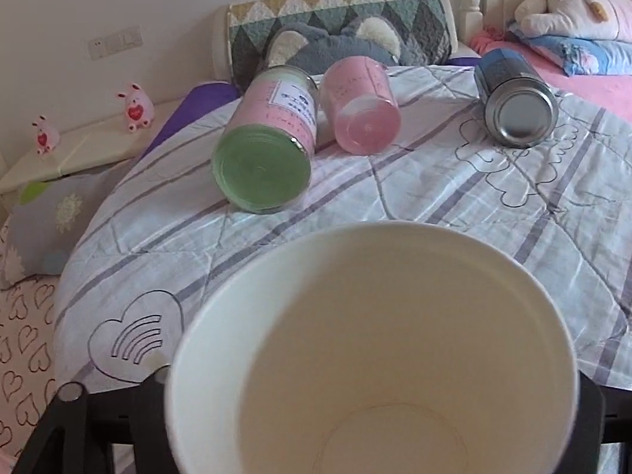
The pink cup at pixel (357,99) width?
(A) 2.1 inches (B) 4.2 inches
(A) 2.1 inches
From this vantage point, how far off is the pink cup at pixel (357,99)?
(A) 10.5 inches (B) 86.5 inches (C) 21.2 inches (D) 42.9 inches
(A) 10.5 inches
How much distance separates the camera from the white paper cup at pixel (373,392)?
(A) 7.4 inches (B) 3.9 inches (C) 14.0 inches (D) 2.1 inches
(B) 3.9 inches
